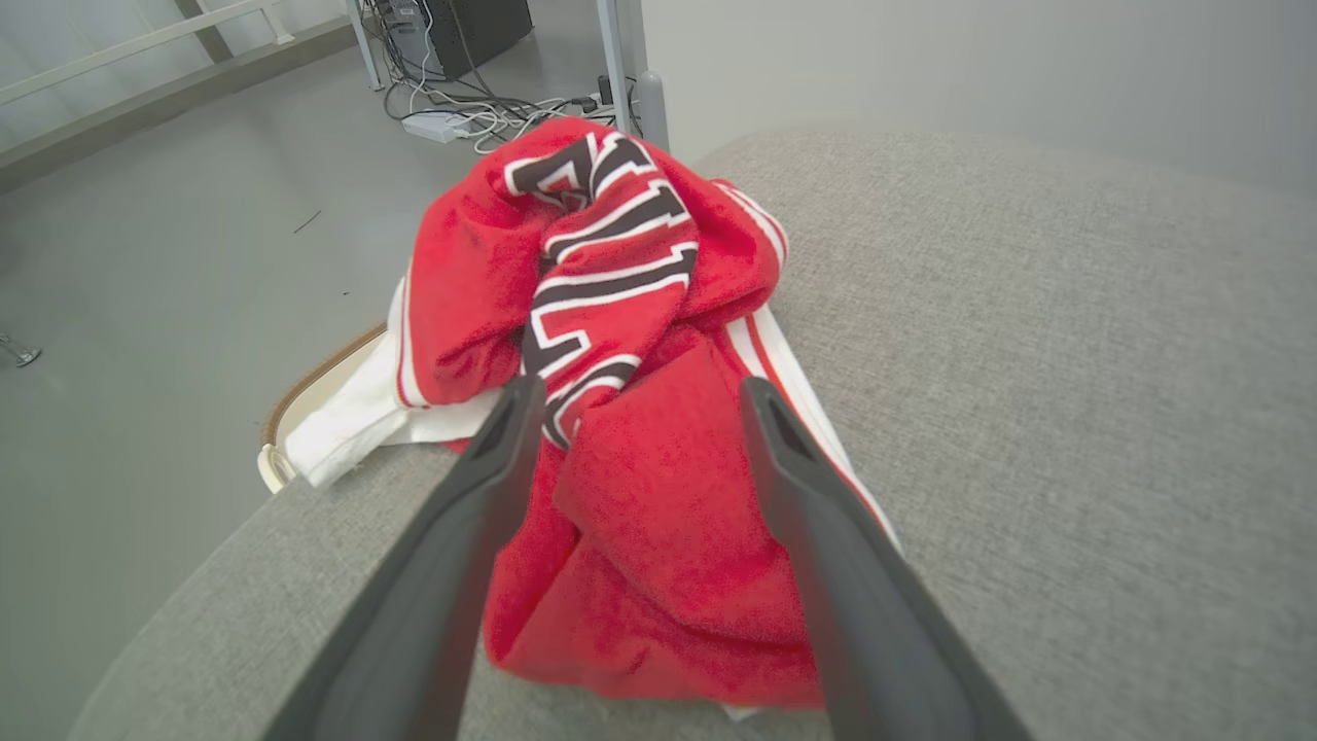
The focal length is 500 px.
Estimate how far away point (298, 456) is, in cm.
16.5
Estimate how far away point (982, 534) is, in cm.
12.0
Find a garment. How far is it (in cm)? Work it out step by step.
Position in the image: (592, 279)
Endpoints: (497, 665), (770, 215)
Span in pixels = sqrt((770 - 497)^2 + (665 - 215)^2) = 526 px
Actual span ≈ 13.6 cm
Distance from the camera = focal length * actual span / span in pixels = 500 * 13.6 / 526 = 12.9 cm
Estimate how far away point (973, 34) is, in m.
0.470
